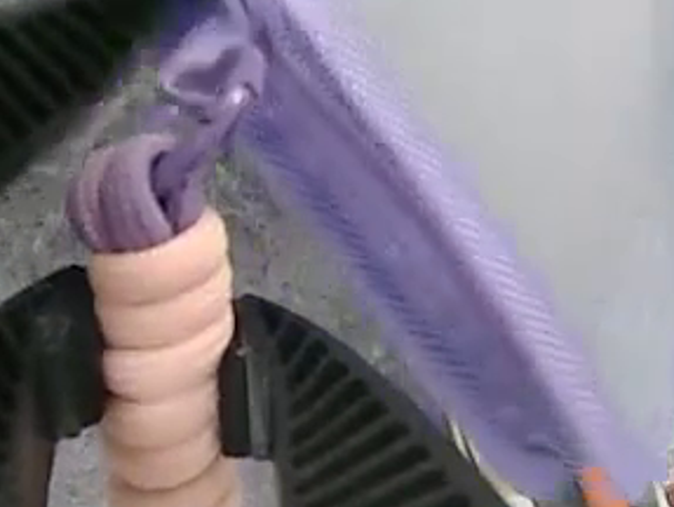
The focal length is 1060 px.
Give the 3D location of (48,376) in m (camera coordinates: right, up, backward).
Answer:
(-0.031, -0.013, -0.114)

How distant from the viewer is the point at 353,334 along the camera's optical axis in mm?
297

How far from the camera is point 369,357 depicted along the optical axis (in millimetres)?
300

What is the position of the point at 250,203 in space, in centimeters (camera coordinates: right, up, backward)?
(-2.3, 1.3, -28.4)

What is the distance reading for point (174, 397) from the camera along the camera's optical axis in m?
0.124

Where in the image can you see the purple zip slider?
[210, 88]

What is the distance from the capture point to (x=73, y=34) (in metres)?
0.135

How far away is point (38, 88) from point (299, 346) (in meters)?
0.046

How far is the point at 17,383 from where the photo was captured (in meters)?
0.109

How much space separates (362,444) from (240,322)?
0.029m

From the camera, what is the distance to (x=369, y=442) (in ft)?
0.347

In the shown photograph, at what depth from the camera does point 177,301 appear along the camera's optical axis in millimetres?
121

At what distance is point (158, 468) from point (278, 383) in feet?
0.066

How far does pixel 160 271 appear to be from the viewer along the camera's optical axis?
0.392 ft
